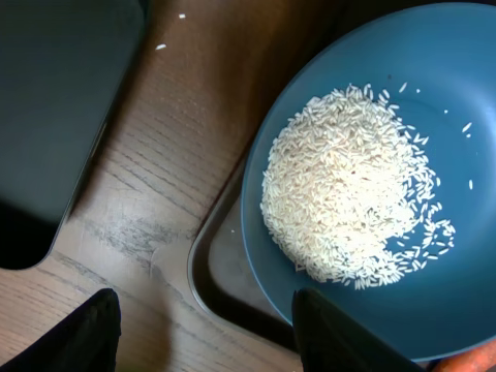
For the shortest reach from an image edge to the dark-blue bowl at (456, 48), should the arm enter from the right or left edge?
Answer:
right
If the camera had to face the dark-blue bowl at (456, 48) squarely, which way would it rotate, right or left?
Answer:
right
